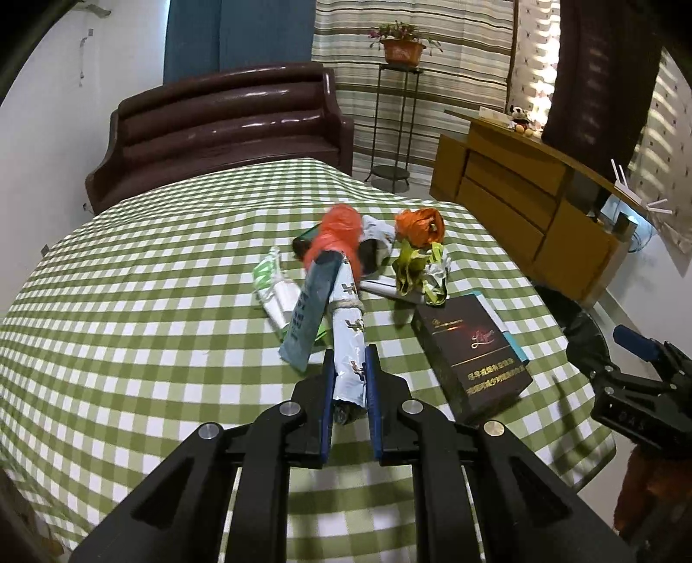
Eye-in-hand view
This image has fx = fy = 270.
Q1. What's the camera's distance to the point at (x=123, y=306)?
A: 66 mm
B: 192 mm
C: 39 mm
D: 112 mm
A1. B

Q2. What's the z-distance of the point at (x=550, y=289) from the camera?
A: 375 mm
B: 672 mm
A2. A

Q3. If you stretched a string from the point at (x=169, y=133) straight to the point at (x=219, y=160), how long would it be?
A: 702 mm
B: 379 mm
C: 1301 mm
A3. A

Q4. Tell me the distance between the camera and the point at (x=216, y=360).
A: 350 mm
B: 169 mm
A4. B

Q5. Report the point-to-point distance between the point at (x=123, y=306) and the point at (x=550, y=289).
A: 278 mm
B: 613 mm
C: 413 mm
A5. B

